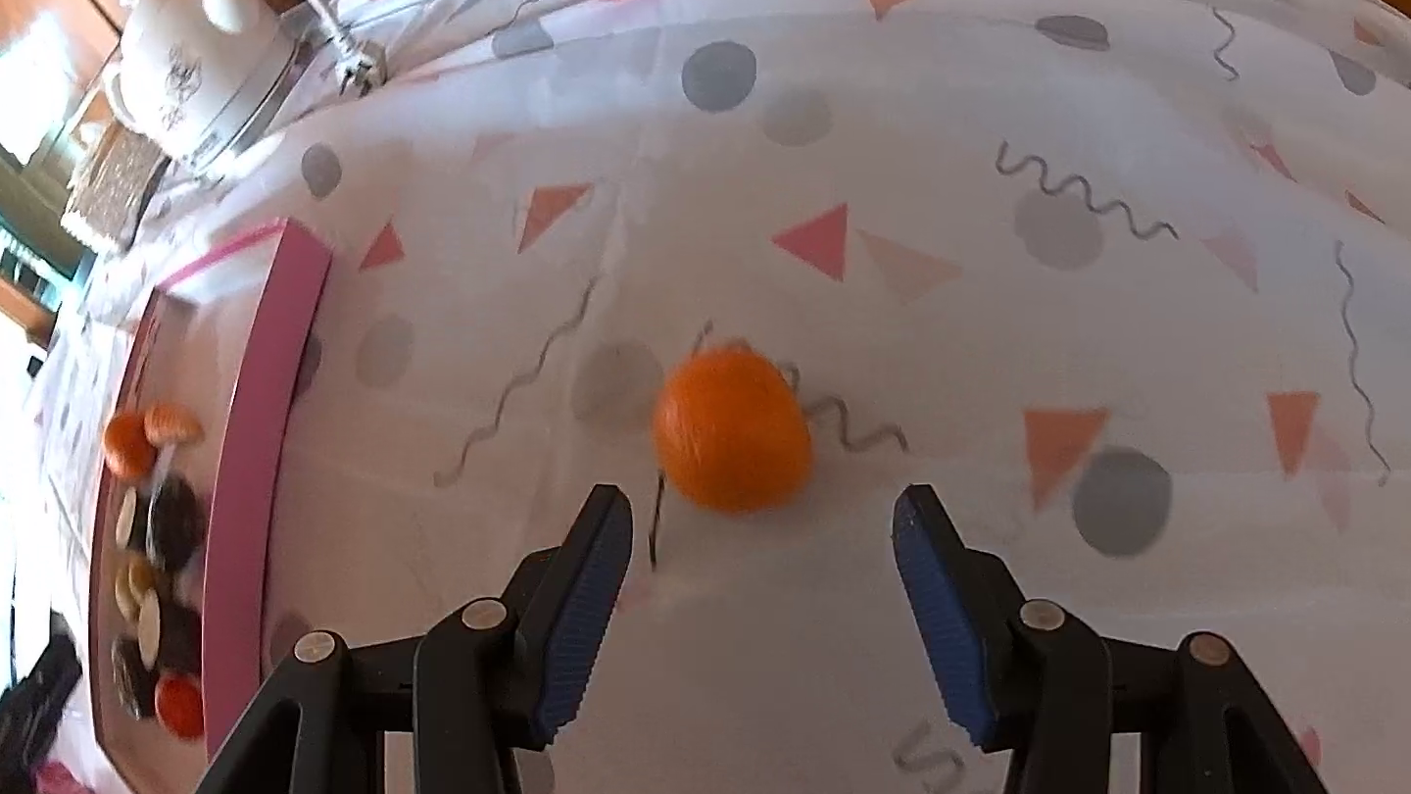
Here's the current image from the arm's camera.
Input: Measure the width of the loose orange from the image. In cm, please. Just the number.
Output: 4
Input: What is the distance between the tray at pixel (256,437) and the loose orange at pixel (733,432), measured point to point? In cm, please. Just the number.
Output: 20
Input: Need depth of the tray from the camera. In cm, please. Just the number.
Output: 17
